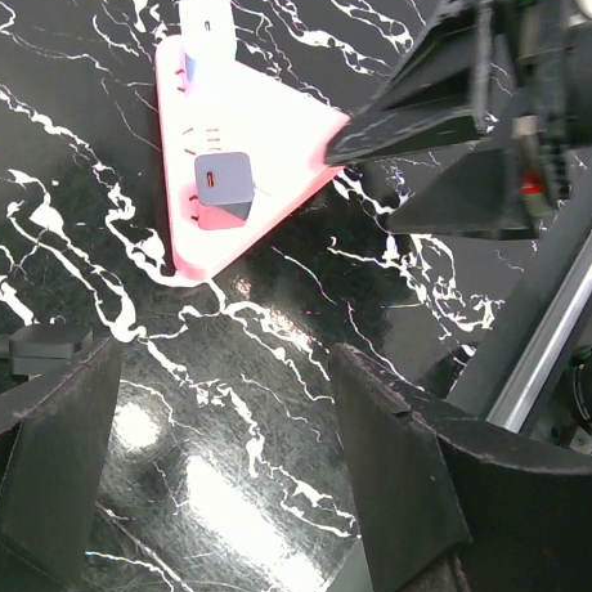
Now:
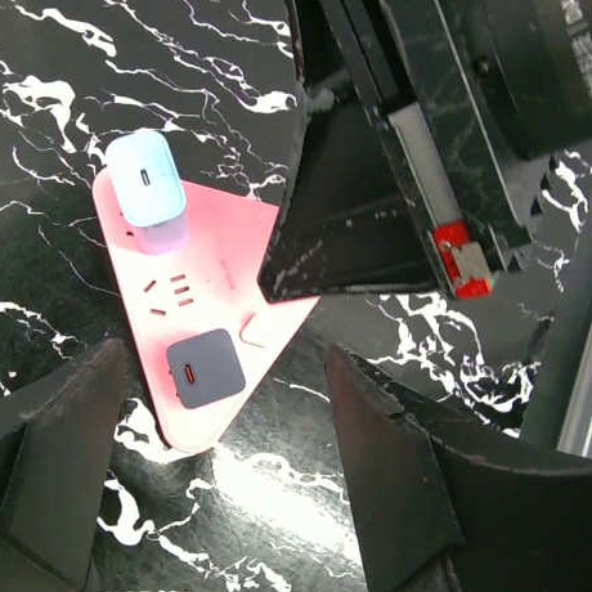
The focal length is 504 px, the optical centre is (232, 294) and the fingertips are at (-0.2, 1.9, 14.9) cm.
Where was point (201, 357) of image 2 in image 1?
[223, 167]
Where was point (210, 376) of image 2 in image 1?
[228, 182]
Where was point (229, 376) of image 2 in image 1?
[244, 185]
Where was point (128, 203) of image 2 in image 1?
[189, 41]
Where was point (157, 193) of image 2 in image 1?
[215, 38]
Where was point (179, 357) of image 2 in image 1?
[204, 166]
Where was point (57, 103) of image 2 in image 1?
out of view
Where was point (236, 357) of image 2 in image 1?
[251, 176]
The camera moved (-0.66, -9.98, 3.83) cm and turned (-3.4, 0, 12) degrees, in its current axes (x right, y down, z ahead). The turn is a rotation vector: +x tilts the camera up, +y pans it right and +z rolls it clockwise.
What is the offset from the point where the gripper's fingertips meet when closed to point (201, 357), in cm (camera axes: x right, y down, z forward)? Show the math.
In image 1: (223, 167)
Lens distortion: small
Without the rotation = (223, 167) rotated by (3.4, 0, -12) degrees = (193, 140)
Shift in y = 140 - 357 = -217 px
Pixels from centre = 140 - 294 = -154 px
Depth = (focal length * move down - pixels from centre * move ahead) / shift = (504 * (-9.98) - (-154) * 3.83) / (-217) = (-5029.92 - (-589.82)) / (-217) = -4440.1 / (-217) = 20.5 cm
Right of the camera = (x - centre x) * depth / focal length = (201 - 232) * 20.5 / 504 = -1.3 cm
Down from the camera = (y - centre y) * depth / focal length = (357 - 294) * 20.5 / 504 = 2.6 cm
From the fingertips = (right, down, depth) - fingertips = (-1.3, 2.6, 20.5) - (-0.2, 1.9, 14.9) = (-1.1, 0.7, 5.6) cm
If I closed now, would that point be between the fingertips? no
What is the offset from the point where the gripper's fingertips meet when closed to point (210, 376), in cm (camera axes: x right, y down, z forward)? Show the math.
In image 1: (228, 182)
Lens distortion: small
Without the rotation = (228, 182) rotated by (3.4, 0, -12) degrees = (201, 154)
Shift in y = 154 - 376 = -222 px
Pixels from centre = 154 - 294 = -140 px
Depth = (focal length * move down - pixels from centre * move ahead) / shift = (504 * (-9.98) - (-140) * 3.83) / (-222) = (-5029.92 - (-536.2)) / (-222) = -4493.72 / (-222) = 20.2 cm
Right of the camera = (x - centre x) * depth / focal length = (210 - 232) * 20.2 / 504 = -0.9 cm
Down from the camera = (y - centre y) * depth / focal length = (376 - 294) * 20.2 / 504 = 3.3 cm
From the fingertips = (right, down, depth) - fingertips = (-0.9, 3.3, 20.2) - (-0.2, 1.9, 14.9) = (-0.7, 1.4, 5.3) cm
If I closed now, would that point be between the fingertips? no
